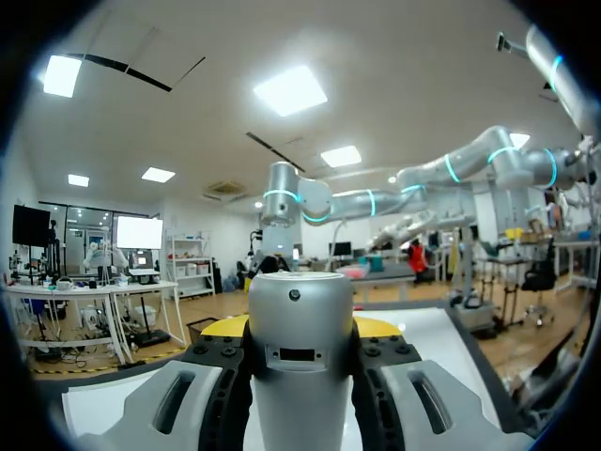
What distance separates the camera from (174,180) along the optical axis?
342.6cm

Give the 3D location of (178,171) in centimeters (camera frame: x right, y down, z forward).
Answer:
(-239.2, -115.6, 310.3)

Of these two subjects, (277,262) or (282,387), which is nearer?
(282,387)

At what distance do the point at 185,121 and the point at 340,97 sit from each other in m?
1.903

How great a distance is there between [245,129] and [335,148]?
4.923 ft

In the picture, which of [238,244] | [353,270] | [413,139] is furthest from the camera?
[238,244]

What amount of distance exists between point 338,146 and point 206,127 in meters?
2.023

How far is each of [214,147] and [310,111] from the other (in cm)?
155.4

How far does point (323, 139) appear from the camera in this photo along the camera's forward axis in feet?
9.123

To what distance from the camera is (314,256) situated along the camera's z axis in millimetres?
5597

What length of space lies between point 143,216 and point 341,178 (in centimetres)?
537.5

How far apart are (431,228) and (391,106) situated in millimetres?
1602

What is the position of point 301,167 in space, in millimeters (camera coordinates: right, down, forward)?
(-61, -1250, 3712)

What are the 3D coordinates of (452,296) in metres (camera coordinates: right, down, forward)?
(1.733, 0.755, 1.789)

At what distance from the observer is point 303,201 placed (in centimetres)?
57.6

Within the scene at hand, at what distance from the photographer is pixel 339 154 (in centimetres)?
323.6

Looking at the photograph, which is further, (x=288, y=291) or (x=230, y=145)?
(x=230, y=145)

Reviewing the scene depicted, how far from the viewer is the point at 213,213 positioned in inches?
210.17

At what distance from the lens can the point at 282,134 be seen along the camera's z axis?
2.571 m

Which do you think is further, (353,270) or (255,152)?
(255,152)

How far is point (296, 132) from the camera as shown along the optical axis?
2529mm

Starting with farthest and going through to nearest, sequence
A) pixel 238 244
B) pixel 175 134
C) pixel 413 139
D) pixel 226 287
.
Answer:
pixel 238 244
pixel 226 287
pixel 413 139
pixel 175 134

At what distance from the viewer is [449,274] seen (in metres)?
3.907
